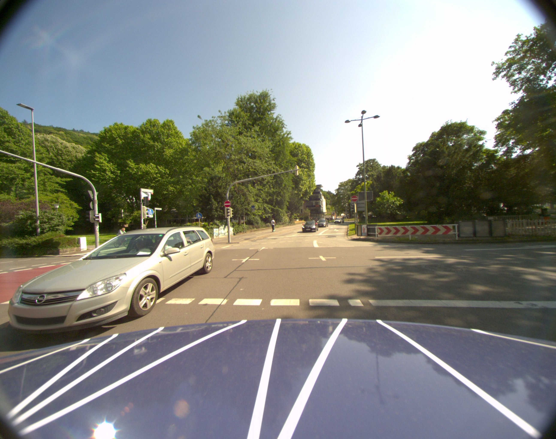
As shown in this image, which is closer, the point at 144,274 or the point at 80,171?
the point at 144,274

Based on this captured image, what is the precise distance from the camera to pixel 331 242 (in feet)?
45.5

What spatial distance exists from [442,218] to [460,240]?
40.4 ft

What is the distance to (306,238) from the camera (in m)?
17.8

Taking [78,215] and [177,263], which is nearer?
[177,263]

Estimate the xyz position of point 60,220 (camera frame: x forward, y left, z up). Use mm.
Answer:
(15404, 17281, 82)

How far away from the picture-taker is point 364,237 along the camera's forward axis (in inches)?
662

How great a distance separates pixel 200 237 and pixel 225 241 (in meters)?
13.1

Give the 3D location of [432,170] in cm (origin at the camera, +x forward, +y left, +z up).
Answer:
(2060, -1614, 539)

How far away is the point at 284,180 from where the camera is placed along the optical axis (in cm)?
3596

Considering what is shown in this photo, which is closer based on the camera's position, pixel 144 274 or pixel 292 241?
pixel 144 274

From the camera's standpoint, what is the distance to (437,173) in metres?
21.2

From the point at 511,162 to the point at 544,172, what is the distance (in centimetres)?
300

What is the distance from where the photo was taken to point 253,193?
1282 inches

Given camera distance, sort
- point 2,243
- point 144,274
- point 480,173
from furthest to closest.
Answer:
point 480,173
point 2,243
point 144,274

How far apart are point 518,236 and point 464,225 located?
16.0ft

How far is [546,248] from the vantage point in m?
8.18

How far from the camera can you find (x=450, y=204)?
19572 millimetres

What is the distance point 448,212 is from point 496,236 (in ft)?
39.4

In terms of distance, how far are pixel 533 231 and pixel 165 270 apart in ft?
56.0

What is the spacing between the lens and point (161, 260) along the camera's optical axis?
395 cm

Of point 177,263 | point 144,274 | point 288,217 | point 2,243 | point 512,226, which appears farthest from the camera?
point 288,217

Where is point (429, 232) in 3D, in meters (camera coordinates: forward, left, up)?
(11.41, -8.81, -0.63)
